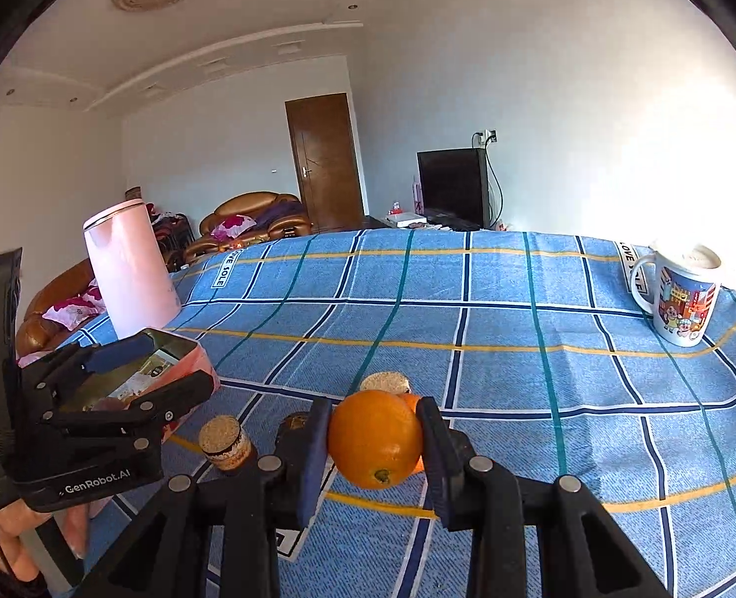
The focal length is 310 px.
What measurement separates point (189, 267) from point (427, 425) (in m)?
0.624

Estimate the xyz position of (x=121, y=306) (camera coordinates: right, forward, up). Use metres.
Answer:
(-0.393, 0.368, -0.001)

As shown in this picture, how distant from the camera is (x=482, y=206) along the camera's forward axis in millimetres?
1460

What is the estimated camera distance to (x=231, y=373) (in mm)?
274

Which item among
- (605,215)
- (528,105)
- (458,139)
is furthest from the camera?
(458,139)

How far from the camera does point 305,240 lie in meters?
0.467

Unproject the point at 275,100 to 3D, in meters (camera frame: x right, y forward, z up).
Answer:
(-1.292, 3.478, 2.813)

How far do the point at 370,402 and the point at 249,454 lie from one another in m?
0.128

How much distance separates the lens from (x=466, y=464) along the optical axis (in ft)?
0.237

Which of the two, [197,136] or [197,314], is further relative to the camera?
[197,136]

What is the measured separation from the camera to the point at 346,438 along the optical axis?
92 millimetres

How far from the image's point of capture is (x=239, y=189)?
12.481 ft

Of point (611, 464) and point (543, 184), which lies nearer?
point (611, 464)

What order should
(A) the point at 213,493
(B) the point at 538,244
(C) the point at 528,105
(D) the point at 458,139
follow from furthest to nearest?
(D) the point at 458,139 → (C) the point at 528,105 → (B) the point at 538,244 → (A) the point at 213,493

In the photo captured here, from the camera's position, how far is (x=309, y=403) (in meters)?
0.225

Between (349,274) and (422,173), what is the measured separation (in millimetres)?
1873

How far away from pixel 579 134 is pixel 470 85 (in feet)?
2.781

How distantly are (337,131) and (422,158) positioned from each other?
8.592 feet

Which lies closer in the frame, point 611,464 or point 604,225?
point 611,464

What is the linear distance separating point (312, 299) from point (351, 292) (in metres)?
0.053

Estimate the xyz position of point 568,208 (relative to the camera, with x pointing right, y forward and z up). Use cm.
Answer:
(86.4, 108.1, 41.7)

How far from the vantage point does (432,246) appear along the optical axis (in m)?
0.387

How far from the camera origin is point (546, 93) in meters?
0.941
